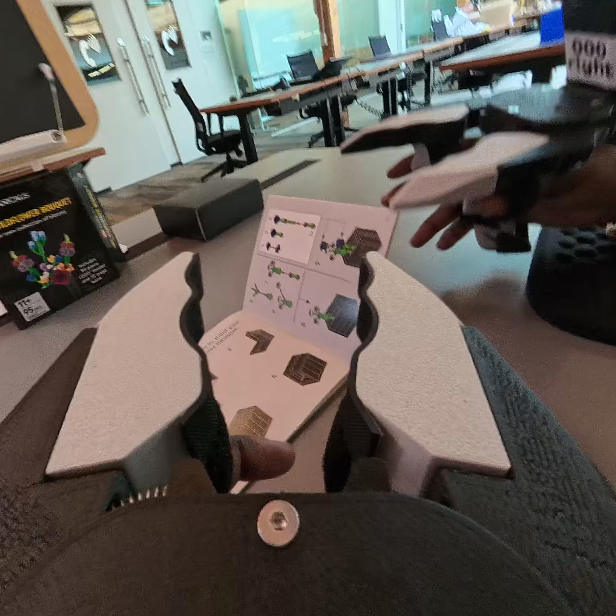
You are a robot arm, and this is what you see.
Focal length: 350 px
(1) depth of the instruction booklet @ [298, 319]
(A) 0.13m
(B) 0.54m
(C) 1.09m
(D) 0.27m
Solution: (D) 0.27m
(2) What's the z-distance of the point at [398, 508] from the camera?
(A) 0.05m
(B) 0.12m
Solution: (A) 0.05m
(3) Camera distance of the point at [476, 431]?
(A) 0.07m
(B) 0.10m
Solution: (A) 0.07m
(4) Would you say the table @ [606, 403] is behind the point at [556, 321], depth-wise, from the camera's view?
(A) No
(B) Yes
Solution: (A) No
(5) how far apart the point at [25, 372] and the instruction booklet @ [298, 319]
(A) 0.23m
(B) 0.12m
(C) 0.08m
(D) 0.17m
Solution: (A) 0.23m
(6) Is the point at [445, 117] more distant from the camera than 0.2m?
(A) No
(B) Yes
Solution: (B) Yes
(7) What depth would a depth sensor at the camera report for the point at [260, 367]?
(A) 0.24m
(B) 0.12m
Solution: (A) 0.24m
(8) Say how far the point at [445, 117] is from the table @ [606, 403].
(A) 0.05m
(B) 0.19m
(C) 0.10m
(D) 0.03m
Solution: (B) 0.19m
